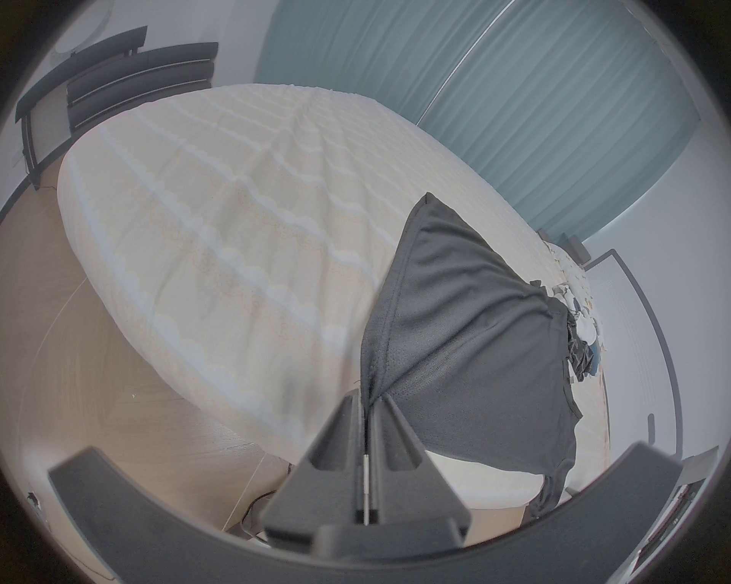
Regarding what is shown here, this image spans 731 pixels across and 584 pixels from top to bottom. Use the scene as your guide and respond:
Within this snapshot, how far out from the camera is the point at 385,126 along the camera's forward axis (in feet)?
1.92

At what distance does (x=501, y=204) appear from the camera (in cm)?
82.2

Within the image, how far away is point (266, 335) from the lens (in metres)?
0.13

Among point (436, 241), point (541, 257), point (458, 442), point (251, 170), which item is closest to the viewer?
point (458, 442)

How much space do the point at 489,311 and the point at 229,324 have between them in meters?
0.31

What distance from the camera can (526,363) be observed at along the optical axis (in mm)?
251

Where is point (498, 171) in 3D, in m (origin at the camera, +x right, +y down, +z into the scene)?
(1.021, -0.921, 1.179)

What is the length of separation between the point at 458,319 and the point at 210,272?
0.25 meters

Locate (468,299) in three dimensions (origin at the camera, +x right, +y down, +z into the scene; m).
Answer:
(0.138, 0.011, 0.245)

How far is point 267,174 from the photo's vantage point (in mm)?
206

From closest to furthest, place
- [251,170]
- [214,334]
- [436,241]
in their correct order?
1. [214,334]
2. [251,170]
3. [436,241]

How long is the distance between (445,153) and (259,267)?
106.3 centimetres

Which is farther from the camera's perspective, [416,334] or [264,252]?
[416,334]

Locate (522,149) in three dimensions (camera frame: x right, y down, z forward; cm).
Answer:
(114.5, -103.6, 98.6)

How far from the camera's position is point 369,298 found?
0.608 ft

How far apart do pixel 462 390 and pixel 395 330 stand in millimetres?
101

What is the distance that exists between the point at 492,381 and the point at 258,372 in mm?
252

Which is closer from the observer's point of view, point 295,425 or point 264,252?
point 295,425

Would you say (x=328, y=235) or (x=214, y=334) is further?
(x=328, y=235)

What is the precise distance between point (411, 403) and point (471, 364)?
0.311ft

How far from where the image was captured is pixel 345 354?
0.499ft

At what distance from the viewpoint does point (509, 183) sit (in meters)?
1.20

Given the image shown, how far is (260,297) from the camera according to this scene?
0.467 ft
